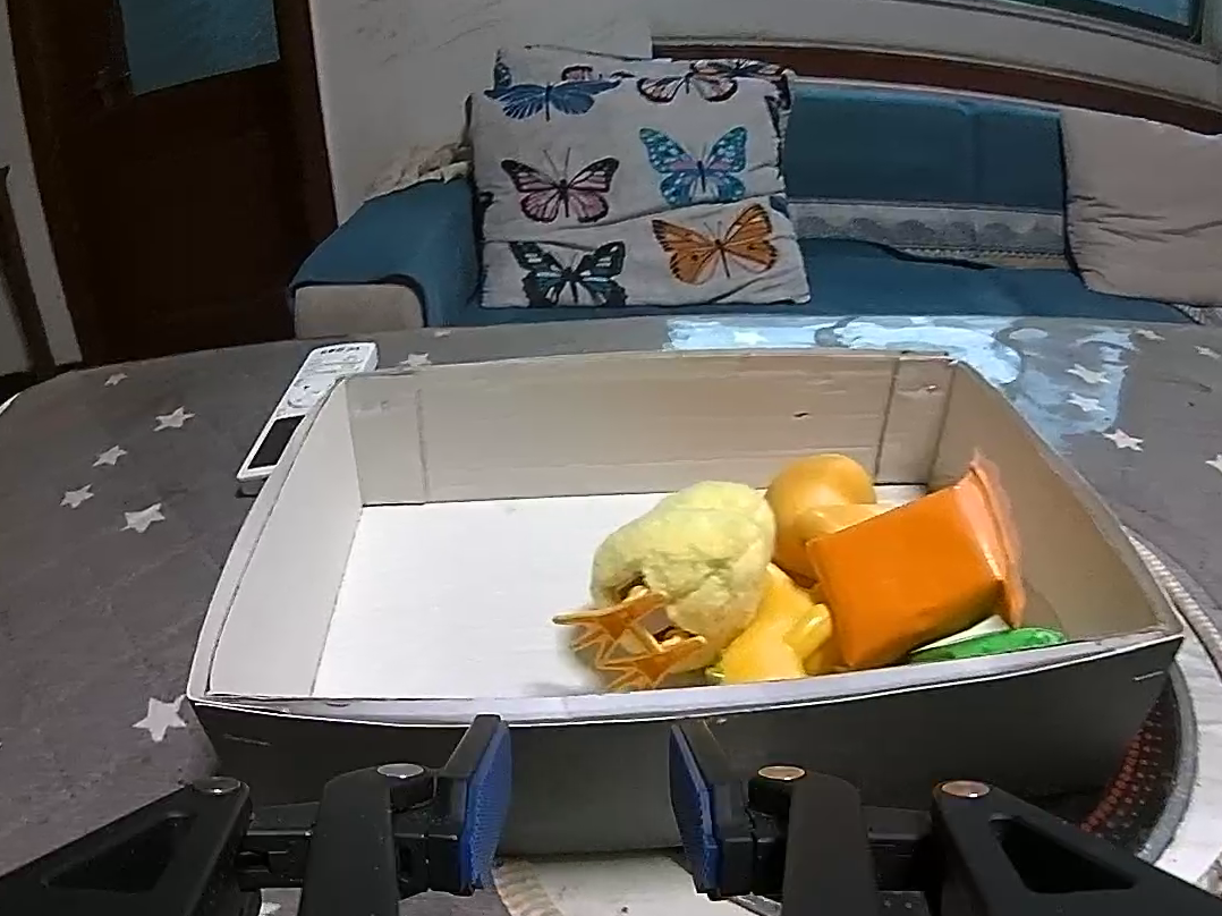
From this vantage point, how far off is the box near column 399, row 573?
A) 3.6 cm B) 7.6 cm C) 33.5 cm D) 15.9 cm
C)
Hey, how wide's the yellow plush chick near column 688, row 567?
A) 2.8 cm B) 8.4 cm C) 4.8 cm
C)
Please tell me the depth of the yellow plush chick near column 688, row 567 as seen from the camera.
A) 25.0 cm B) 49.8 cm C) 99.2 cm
A)
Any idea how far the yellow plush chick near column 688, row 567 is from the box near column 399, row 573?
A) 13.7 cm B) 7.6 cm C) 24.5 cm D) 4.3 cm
A)
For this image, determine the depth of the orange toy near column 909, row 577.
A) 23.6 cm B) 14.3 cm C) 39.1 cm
A)
